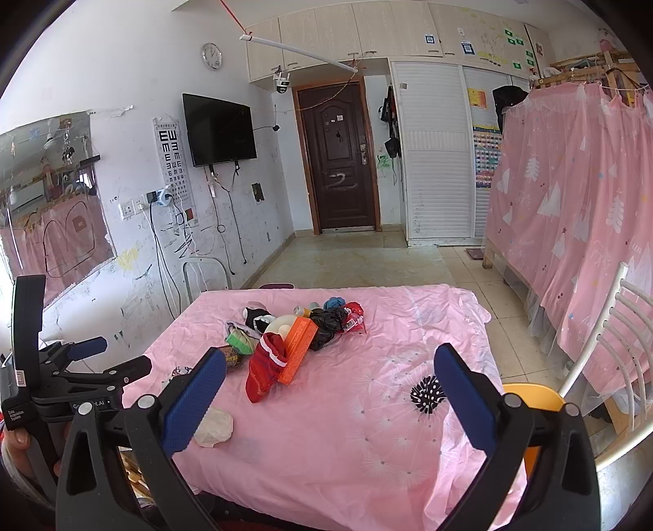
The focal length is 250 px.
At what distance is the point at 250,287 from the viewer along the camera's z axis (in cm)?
218.0

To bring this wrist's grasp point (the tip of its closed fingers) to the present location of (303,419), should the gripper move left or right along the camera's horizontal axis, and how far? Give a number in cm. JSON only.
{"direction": "left", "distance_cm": 2.8}

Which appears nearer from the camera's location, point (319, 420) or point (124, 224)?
point (319, 420)

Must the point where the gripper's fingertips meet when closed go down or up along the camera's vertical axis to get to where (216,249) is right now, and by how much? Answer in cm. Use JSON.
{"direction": "up", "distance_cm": 24.7}

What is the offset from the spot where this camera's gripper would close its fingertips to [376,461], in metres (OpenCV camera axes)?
(0.046, 0.137, 0.058)

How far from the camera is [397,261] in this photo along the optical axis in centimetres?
234.1

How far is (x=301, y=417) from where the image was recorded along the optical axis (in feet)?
0.822

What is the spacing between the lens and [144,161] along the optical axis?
99.0 cm

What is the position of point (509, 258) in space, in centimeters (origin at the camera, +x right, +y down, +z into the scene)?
(133.7, -14.3, 147.9)

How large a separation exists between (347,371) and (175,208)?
1.469 metres

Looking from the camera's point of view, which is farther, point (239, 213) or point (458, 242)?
point (458, 242)

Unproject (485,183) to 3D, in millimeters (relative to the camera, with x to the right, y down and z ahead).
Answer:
(1670, -1001, 2131)

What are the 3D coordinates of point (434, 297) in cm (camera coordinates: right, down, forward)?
(19.1, 3.4, 41.7)

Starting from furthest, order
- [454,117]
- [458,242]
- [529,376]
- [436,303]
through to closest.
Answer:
[458,242] > [454,117] > [529,376] > [436,303]

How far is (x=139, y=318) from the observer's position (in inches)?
40.11

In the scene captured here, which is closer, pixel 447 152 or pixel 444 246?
pixel 447 152

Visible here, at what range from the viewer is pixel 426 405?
0.233 m

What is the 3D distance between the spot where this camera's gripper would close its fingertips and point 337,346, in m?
0.233

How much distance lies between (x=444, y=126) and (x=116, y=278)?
2858 mm

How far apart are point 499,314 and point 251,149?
248.4 centimetres

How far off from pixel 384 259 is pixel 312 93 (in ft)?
7.307

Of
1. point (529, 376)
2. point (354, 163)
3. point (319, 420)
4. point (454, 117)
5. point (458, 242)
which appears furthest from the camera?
point (354, 163)

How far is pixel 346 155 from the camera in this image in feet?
9.389

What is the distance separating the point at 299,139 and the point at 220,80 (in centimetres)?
141.5

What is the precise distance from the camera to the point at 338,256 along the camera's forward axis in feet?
8.585

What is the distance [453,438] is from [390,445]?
2.49 inches

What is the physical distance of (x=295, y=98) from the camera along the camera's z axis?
2.506 metres
